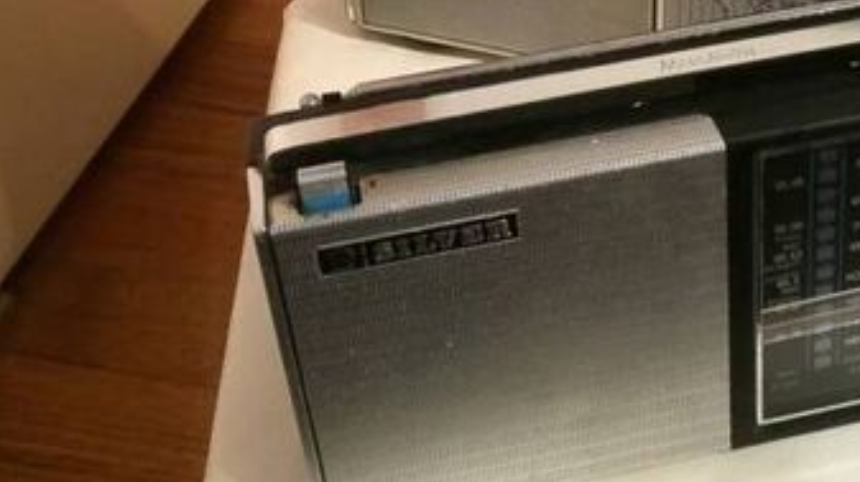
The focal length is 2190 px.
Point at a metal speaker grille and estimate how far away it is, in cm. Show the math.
Pixel: (519, 322)
Edges: (315, 419), (723, 225)
Size in the image = √((723 − 315)² + (419 − 225)²) = 452 px
Physical size ≈ 12.6 cm
Depth = focal length × physical size / size in the image = 2190 × 12.6 / 452 = 61.0 cm
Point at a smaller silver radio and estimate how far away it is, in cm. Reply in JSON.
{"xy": [695, 238], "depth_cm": 60.6}
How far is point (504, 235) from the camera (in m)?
0.594
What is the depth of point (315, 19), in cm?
82.8
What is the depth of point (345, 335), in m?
0.599
